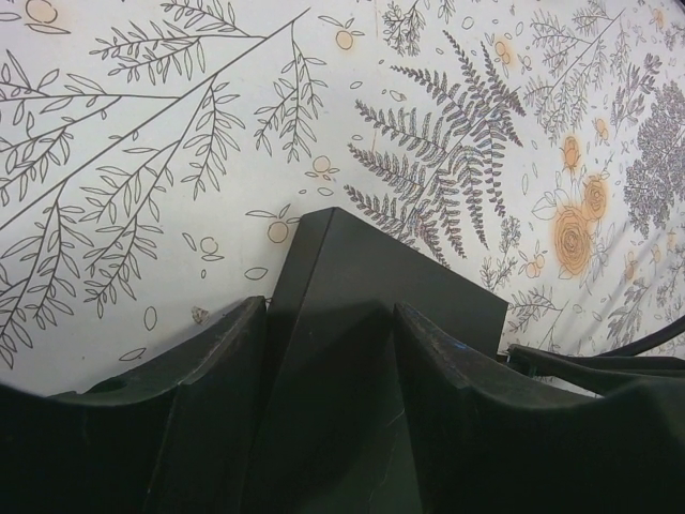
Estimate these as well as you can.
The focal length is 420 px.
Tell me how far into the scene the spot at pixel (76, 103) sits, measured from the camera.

12.5 centimetres from the camera.

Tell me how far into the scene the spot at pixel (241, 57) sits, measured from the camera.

15.3 centimetres from the camera.

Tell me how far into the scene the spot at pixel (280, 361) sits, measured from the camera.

12.9 centimetres from the camera.

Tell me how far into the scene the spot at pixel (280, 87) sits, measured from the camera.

16.1 centimetres from the camera.

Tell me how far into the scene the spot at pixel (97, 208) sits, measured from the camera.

12.7 centimetres from the camera.

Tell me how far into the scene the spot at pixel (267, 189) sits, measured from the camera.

15.7 centimetres from the camera.

